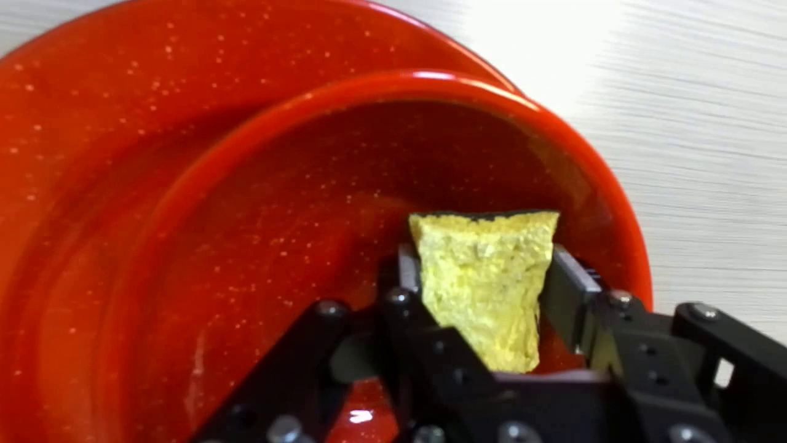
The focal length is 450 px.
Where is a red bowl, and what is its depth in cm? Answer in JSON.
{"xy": [274, 225], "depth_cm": 15.7}
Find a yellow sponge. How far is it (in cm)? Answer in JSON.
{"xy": [484, 256], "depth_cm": 14.6}
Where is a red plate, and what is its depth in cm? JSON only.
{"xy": [132, 87], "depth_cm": 13.2}
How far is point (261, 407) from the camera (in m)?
0.087
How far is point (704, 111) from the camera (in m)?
0.208
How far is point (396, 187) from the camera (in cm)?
16.3
